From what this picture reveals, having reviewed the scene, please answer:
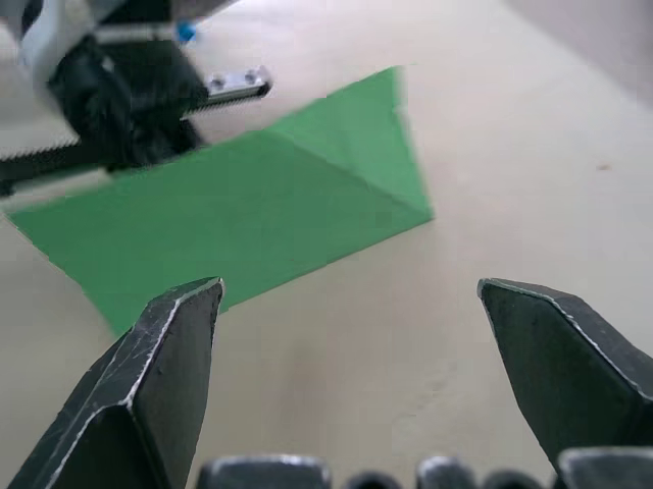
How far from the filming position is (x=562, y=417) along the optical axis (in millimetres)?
71

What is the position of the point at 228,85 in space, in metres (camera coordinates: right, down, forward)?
(-0.042, -0.066, 0.168)

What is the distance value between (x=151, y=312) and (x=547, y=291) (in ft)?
0.26

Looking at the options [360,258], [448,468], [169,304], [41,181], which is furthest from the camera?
[360,258]

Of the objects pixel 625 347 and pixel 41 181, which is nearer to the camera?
pixel 625 347

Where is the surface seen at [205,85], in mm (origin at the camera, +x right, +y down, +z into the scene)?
(-48, -62, 157)

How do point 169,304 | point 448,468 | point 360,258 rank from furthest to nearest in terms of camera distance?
point 360,258
point 169,304
point 448,468

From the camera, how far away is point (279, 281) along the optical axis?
178 millimetres

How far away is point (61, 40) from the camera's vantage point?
13.5 cm

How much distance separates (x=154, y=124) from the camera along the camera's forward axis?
0.15 metres

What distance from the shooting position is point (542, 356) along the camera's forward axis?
7.6cm

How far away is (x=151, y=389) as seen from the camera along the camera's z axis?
6.1cm

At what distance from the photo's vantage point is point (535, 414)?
80 millimetres

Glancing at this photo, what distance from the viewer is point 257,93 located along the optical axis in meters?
0.18

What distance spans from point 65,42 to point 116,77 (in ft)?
0.07

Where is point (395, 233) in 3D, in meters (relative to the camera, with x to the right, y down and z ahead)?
(0.034, -0.004, 0.201)

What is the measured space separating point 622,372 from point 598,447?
0.01 meters

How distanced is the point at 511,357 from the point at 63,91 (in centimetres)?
16.7

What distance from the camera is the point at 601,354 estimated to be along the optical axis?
0.206 feet

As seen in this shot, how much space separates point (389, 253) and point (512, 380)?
4.32 inches

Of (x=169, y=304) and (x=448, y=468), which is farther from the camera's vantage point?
(x=169, y=304)

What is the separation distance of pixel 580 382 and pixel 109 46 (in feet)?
0.54
